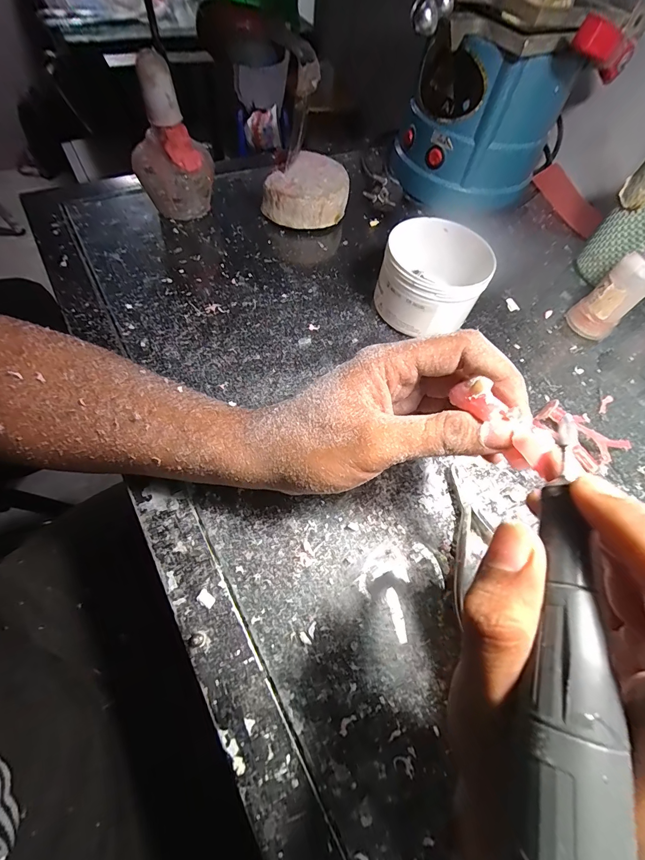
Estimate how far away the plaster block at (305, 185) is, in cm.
39.4
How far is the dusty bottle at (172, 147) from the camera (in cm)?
33.6
